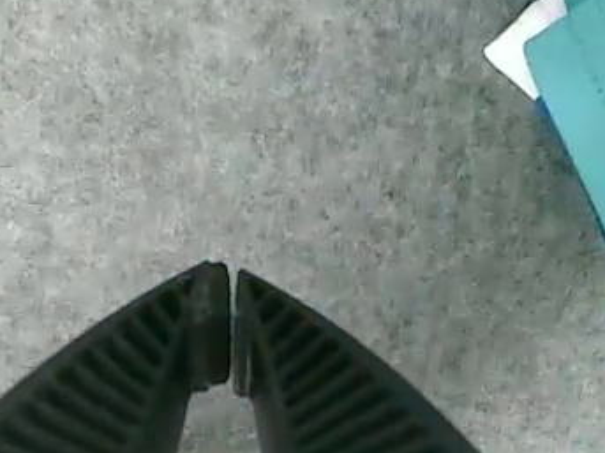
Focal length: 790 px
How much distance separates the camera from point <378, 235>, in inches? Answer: 9.1 inches.
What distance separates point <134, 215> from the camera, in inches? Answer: It's roughly 9.0 inches from the lens.
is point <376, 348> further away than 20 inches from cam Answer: No.
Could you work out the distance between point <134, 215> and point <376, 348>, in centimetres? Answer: Around 8.5 centimetres.
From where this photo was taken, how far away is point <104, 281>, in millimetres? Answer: Around 238 millimetres.
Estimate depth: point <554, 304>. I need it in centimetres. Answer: I'd estimate 24.3 centimetres.
